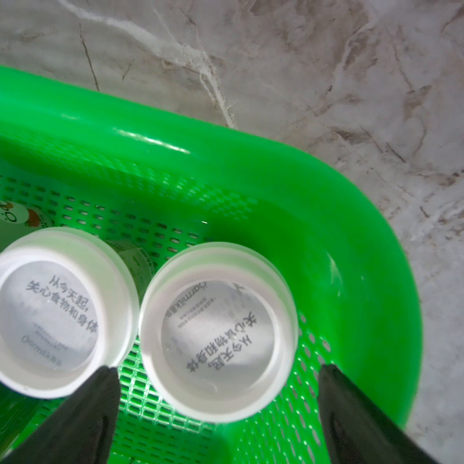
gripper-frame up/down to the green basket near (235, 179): 6cm up
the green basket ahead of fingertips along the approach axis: 2cm
